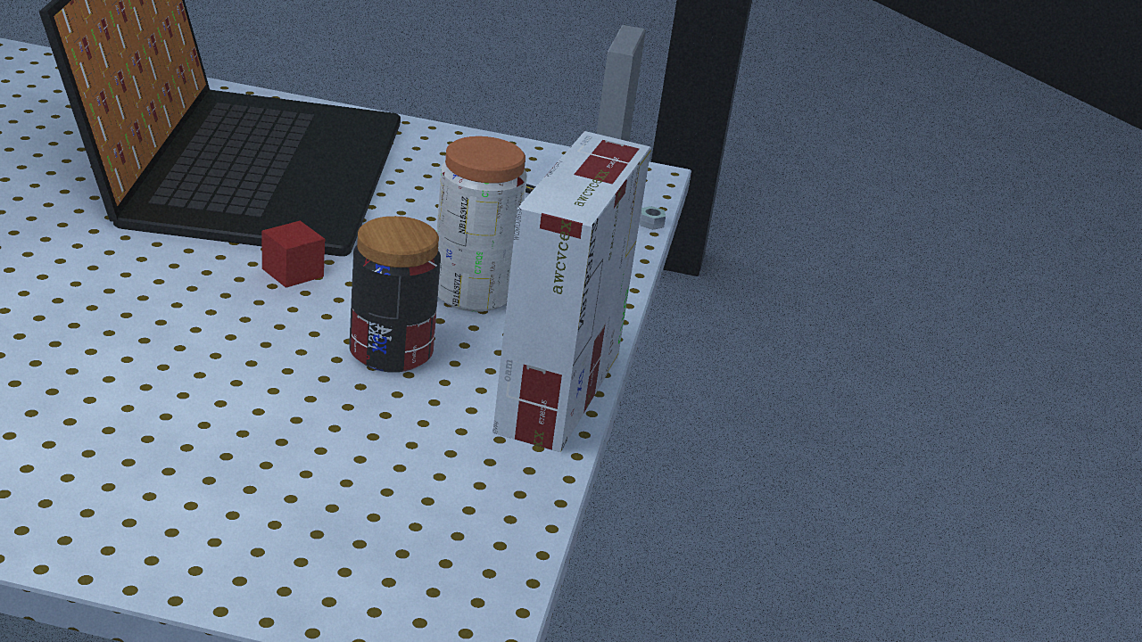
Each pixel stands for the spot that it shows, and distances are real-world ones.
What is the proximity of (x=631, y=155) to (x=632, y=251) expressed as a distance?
3.78 inches

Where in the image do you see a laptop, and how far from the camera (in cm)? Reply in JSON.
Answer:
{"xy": [205, 136], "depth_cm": 156.4}

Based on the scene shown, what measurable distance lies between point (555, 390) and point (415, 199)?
1.493 feet

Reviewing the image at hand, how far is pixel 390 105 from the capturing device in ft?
11.074

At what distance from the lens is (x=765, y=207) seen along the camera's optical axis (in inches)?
123.49

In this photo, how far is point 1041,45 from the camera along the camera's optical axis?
159.07 inches

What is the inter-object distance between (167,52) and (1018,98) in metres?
2.902

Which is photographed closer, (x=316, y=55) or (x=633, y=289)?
(x=633, y=289)

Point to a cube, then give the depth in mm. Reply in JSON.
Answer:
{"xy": [293, 253], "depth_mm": 1320}

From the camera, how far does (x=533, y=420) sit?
1155 millimetres

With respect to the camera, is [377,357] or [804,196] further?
[804,196]

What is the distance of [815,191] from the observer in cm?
324.0

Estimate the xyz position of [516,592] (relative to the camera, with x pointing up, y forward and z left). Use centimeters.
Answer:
(-19.1, 101.3, 3.9)

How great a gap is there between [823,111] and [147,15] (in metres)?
2.420

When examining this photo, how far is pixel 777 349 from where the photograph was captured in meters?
2.622

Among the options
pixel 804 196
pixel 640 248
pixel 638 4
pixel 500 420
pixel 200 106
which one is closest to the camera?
pixel 500 420

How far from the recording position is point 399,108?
336.8 cm

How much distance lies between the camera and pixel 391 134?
5.345ft

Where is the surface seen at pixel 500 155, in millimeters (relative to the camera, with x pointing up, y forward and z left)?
(148, 1287, 62)
